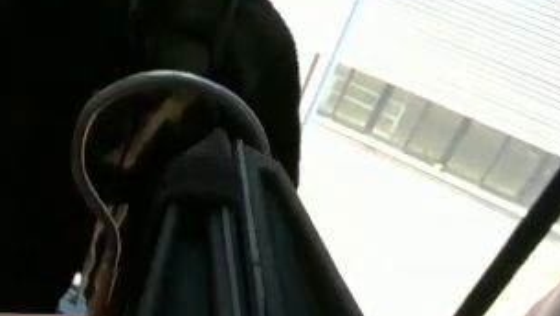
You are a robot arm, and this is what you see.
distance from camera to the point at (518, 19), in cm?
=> 94.0cm.
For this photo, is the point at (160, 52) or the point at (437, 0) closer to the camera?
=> The point at (160, 52).
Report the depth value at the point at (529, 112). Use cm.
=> 99.7cm.
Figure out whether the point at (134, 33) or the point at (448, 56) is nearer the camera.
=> The point at (134, 33).
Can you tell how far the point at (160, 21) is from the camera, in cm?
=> 62.9cm.
